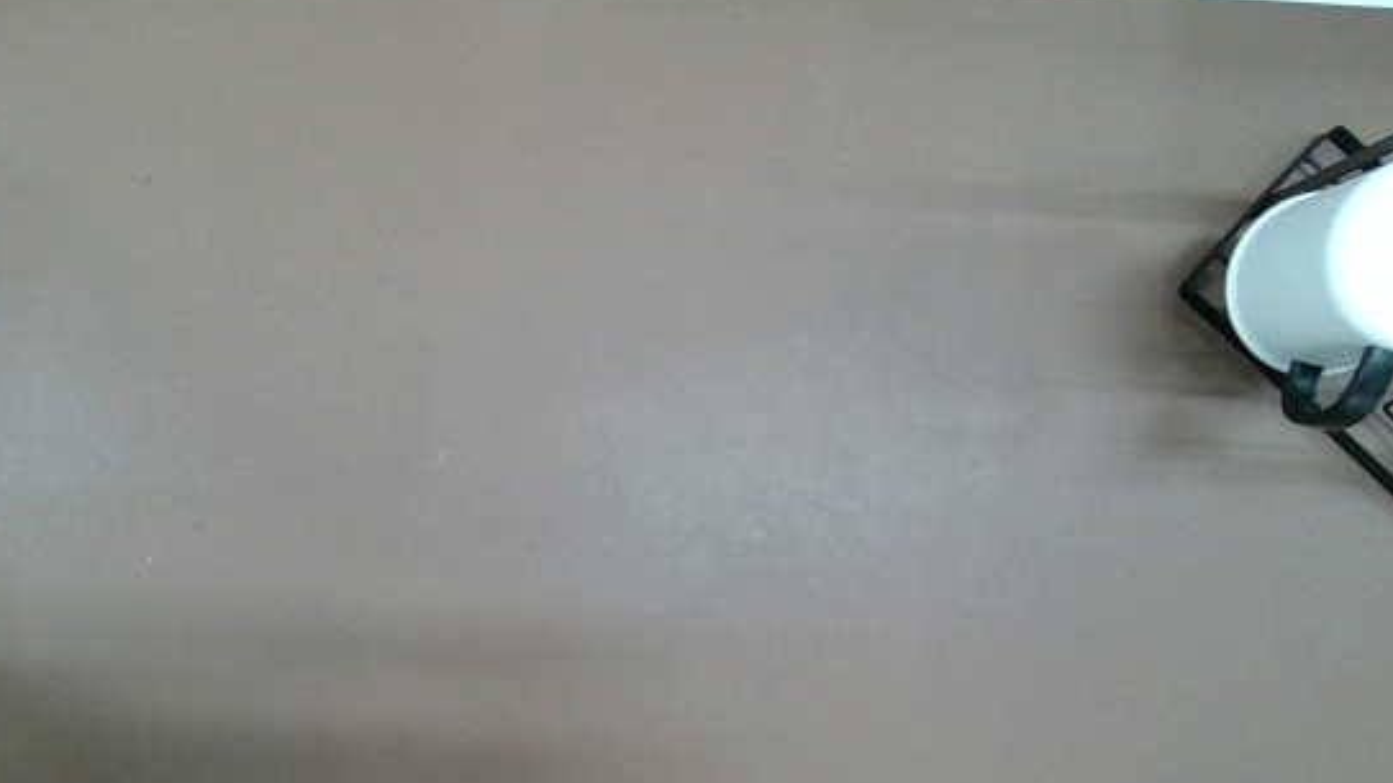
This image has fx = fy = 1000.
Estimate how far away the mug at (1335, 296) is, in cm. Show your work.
Real size: about 11.2 cm
Endpoints: (1335, 186), (1335, 427)
Size in the image = 427 - 186 = 241 px
Distance = focal length * real size / size in the image = 1000 * 11.2 / 241 = 46.5 cm
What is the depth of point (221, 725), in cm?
59.1
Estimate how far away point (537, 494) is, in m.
0.587
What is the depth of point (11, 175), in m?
0.587
